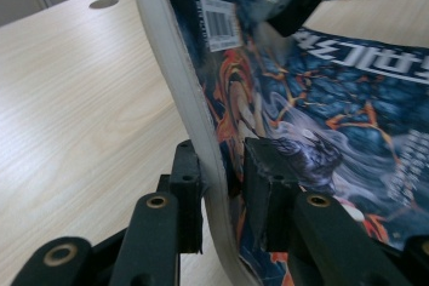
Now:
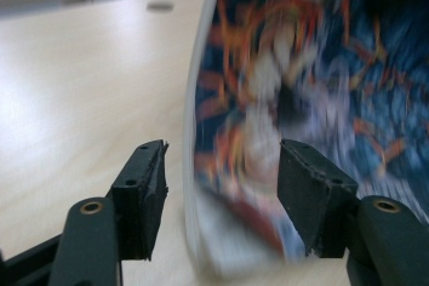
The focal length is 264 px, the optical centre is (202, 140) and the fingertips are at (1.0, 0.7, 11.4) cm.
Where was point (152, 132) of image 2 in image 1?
[100, 143]
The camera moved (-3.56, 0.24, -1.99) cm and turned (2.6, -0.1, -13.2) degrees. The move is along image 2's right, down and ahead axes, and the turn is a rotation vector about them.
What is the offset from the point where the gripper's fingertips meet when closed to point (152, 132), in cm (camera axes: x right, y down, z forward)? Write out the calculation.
Same point in image 1: (100, 143)
Lens distortion: small
With the camera's turn undone = (100, 143) rotated by (-2.6, 0.1, 13.2) degrees = (101, 132)
Disparity in x = 101 − 152 = -51 px
Pixels from centre = 101 − 202 = -101 px
Depth = (focal length × move right − pixels from centre × move ahead) / disparity = (264 × (-3.56) − (-101) × (-1.99)) / (-51) = (-939.84 − 200.99) / (-51) = -1140.83 / (-51) = 22.4 cm
Right of the camera = (x − centre x) × depth / focal length = (152 − 202) × 22.4 / 264 = -4.2 cm
Down from the camera = (y − centre y) × depth / focal length = (132 − 140) × 22.4 / 264 = -0.7 cm
From the fingertips = (right, down, depth) − fingertips = (-4.2, -0.7, 22.4) − (1.0, 0.7, 11.4) = (-5.2, -1.4, 11.0) cm
Between the fingers? no
